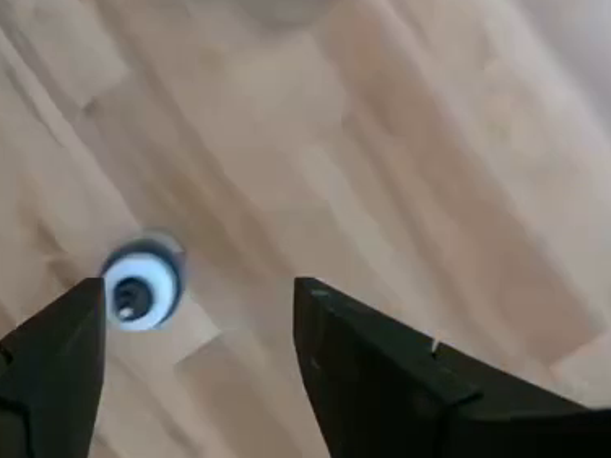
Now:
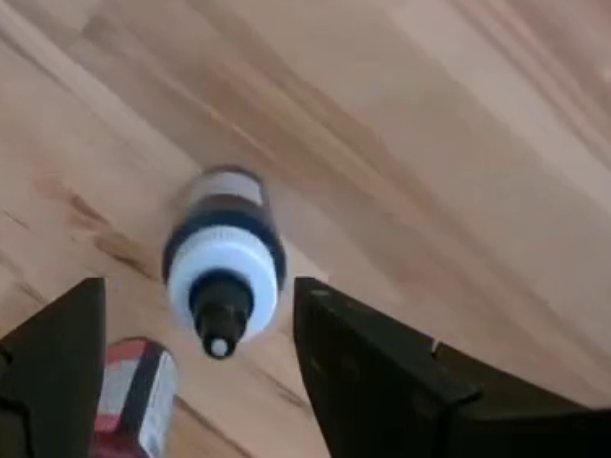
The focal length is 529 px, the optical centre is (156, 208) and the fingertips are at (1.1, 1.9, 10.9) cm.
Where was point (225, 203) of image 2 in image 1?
[154, 249]
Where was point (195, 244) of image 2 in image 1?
[128, 269]
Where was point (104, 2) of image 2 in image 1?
[106, 93]
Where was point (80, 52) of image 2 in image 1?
[77, 122]
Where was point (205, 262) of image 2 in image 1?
[133, 279]
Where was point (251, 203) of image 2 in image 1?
[172, 256]
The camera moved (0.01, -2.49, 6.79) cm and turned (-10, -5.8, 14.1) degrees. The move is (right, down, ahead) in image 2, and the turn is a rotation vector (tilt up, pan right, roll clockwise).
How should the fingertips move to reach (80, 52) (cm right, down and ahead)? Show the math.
Same point in image 1: (77, 122)
Lens distortion: small
With the camera's turn undone = (77, 122) rotated by (10, 5.8, -14.1) degrees = (98, 42)
Shift in x = 98 - 80 = 18 px
Pixels from centre = 98 - 156 = -58 px
Depth = (focal length · move right - pixels from centre · move ahead) / shift = (529 · 0.01 - (-58) · 6.79) / 18 = (5.29 - (-393.82)) / 18 = 399.11 / 18 = 22.2 cm
Right of the camera = (x - centre x) · depth / focal length = (80 - 156) · 22.2 / 529 = -3.2 cm
Down from the camera = (y - centre y) · depth / focal length = (52 - 208) · 22.2 / 529 = -6.5 cm
From the fingertips = (right, down, depth) - fingertips = (-3.2, -6.5, 22.2) - (1.1, 1.9, 10.9) = (-4.3, -8.4, 11.3) cm
Would the fingertips close on that exact spot? no
